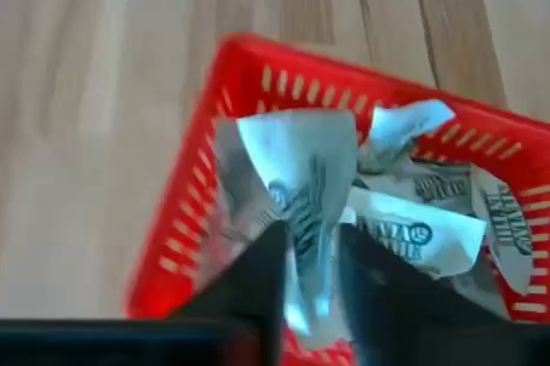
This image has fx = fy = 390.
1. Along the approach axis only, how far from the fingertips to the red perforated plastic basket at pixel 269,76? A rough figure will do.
0.08 m from the fingertips.
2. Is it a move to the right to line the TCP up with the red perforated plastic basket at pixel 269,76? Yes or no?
No
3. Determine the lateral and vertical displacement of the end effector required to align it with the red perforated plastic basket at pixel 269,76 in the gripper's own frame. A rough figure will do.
Go 0.02 m left and 0.04 m up.
